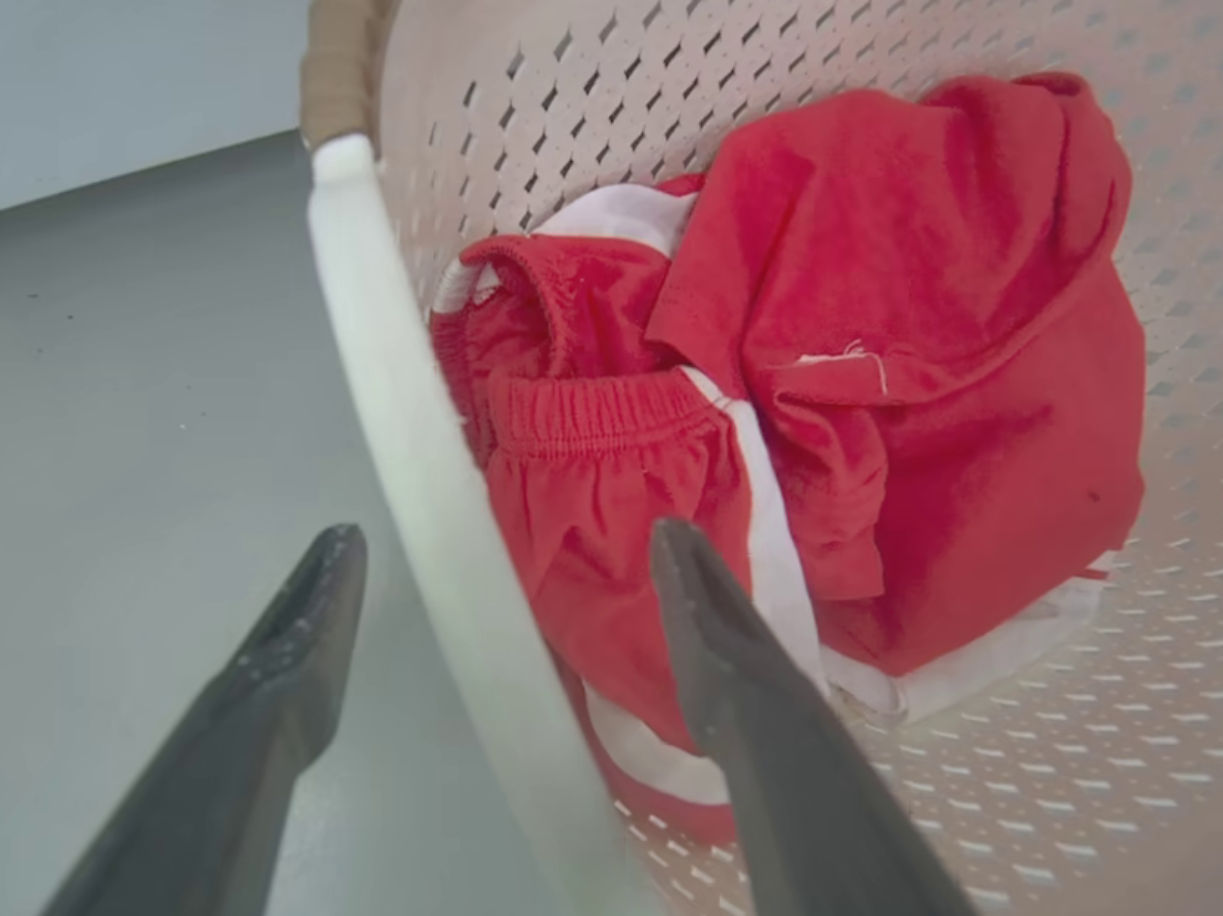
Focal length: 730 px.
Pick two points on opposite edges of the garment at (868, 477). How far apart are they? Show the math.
Physical span ≈ 20.6 cm
Edges: (725, 141), (962, 697)
Span in the image = √((962 − 725)² + (697 − 141)²) = 604 px
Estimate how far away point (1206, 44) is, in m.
0.223
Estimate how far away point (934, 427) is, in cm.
23.8
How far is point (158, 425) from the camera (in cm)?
25.1
